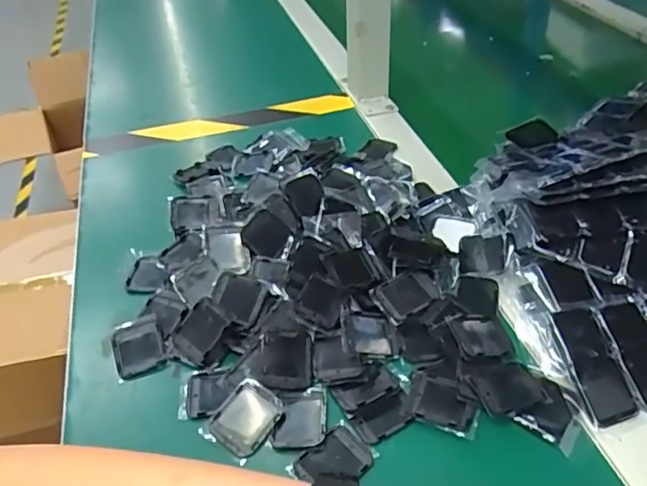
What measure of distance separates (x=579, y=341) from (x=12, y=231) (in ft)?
3.97

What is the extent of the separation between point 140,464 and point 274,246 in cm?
20.3

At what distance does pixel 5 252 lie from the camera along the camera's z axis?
3.954ft

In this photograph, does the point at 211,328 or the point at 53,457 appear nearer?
the point at 53,457

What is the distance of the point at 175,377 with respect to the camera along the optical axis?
0.37m

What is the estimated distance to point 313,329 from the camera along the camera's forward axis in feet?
1.23

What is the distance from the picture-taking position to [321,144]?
1.870 feet

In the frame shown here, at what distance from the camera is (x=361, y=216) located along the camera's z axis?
0.44m

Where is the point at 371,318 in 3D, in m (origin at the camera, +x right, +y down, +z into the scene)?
(0.034, 0.052, 0.383)

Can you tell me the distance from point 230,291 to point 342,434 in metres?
0.13

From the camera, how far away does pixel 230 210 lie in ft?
1.55

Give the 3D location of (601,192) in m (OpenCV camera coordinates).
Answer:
(0.207, -0.038, 0.404)

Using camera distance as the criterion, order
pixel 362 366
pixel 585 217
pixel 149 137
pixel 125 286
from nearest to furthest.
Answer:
pixel 362 366 → pixel 585 217 → pixel 125 286 → pixel 149 137

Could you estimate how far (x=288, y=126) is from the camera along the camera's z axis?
59.7 centimetres

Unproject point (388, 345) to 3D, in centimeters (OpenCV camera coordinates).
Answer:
(4.4, 6.9, 37.4)

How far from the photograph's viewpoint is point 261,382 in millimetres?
349

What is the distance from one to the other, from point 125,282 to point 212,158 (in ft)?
0.60

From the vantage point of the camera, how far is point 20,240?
1204 mm

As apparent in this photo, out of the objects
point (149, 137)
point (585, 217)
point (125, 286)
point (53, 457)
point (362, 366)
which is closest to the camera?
point (53, 457)

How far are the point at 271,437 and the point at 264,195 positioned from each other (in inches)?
8.01

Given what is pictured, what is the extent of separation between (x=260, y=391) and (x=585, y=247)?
25.1 cm

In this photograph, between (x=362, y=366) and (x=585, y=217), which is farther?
(x=585, y=217)

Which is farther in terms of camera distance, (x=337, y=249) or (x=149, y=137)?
(x=149, y=137)
